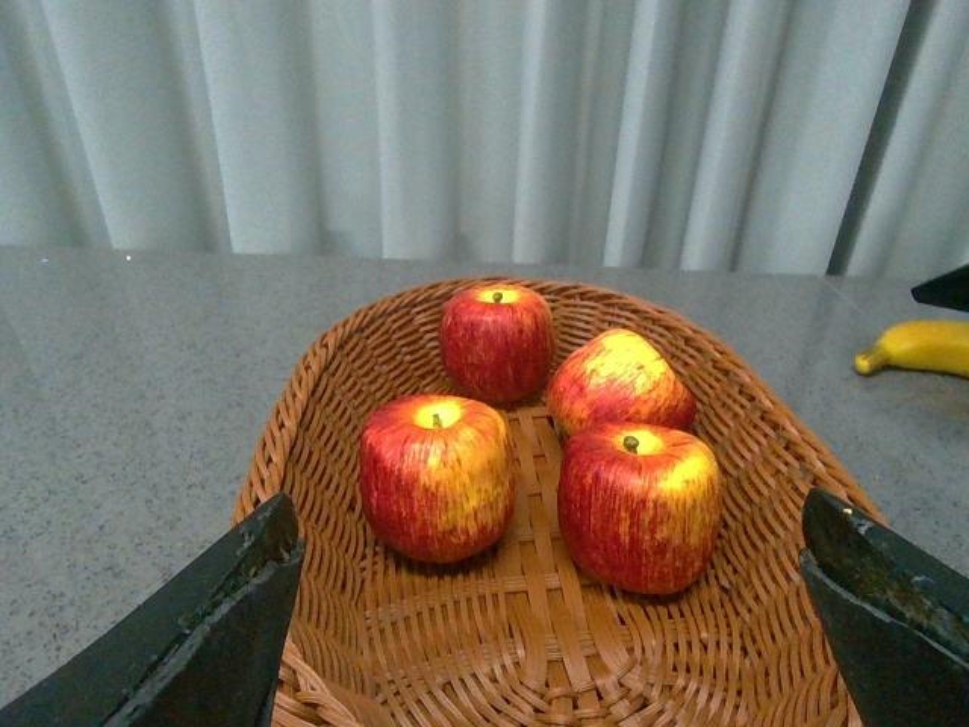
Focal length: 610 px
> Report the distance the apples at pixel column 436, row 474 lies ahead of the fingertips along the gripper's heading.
Close to 4.1 inches.
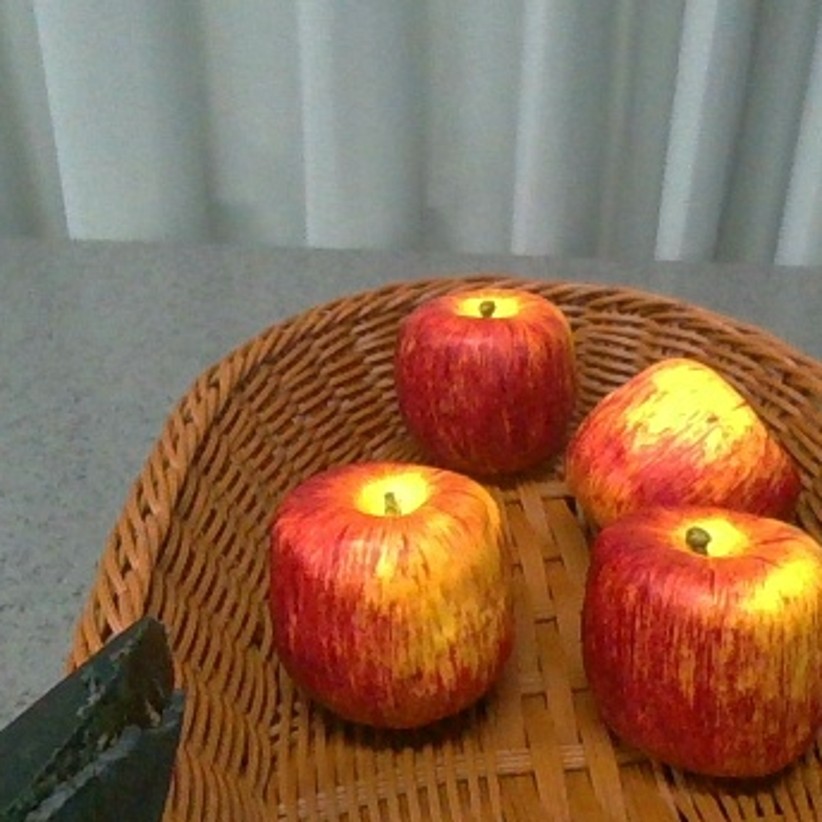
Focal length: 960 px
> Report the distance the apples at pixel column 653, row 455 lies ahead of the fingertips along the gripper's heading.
Close to 6.7 inches.
